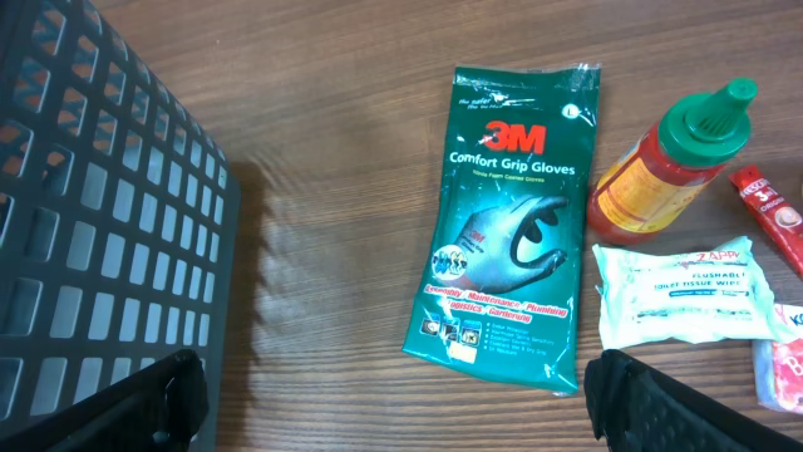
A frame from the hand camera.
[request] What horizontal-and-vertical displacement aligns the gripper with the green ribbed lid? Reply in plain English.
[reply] To face the green ribbed lid head-on, the hand should translate 6.3 inches to the right and 1.0 inches up.
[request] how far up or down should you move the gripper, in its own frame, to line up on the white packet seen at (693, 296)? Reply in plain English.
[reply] The up/down offset of the white packet seen at (693, 296) from the tool axis, in gripper coordinates, is 4.1 inches down.
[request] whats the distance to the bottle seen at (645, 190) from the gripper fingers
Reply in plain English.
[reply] The bottle lies roughly 9.4 inches from the fingertips.
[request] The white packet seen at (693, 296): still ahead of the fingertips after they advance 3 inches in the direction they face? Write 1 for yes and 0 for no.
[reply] 1
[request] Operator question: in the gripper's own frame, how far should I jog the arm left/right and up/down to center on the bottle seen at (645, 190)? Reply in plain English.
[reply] To line the gripper up with the bottle seen at (645, 190) in its own frame, it should move 6.2 inches to the right and 0.9 inches down.
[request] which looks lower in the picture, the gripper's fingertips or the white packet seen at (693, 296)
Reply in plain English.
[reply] In the picture, the gripper's fingertips appear lower than the white packet seen at (693, 296).
